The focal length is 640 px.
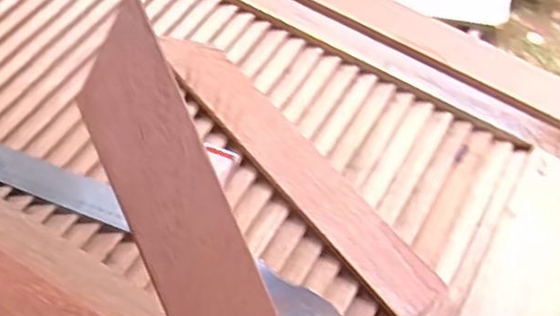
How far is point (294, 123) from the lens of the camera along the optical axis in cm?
74.3

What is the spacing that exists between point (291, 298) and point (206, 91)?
26.3cm

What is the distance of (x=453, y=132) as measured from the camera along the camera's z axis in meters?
0.762

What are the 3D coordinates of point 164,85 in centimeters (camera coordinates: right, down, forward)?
(-7.6, -4.8, 41.7)

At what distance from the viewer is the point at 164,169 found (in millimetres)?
413

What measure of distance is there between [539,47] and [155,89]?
8.427ft

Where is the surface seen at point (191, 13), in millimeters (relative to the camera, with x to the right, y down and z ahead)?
(-114, -187, 824)

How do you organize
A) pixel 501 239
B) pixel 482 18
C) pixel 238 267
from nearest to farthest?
pixel 238 267
pixel 501 239
pixel 482 18

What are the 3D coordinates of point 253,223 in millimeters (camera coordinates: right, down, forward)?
(-28, 68, 672)

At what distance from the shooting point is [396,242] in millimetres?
657

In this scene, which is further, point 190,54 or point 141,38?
point 190,54

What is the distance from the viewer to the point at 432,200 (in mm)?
708

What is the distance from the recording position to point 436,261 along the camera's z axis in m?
0.669

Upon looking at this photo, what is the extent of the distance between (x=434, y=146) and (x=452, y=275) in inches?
6.27

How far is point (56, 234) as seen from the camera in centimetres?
64.2

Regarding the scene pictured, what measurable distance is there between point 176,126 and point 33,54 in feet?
1.420

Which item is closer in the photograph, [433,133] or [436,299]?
[436,299]

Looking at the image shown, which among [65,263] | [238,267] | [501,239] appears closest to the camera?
[238,267]

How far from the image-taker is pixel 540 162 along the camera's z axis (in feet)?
2.434

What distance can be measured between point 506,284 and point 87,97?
0.462 metres

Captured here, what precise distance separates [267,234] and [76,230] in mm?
195

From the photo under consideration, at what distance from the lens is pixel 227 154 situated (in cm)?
71.2

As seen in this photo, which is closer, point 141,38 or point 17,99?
point 141,38
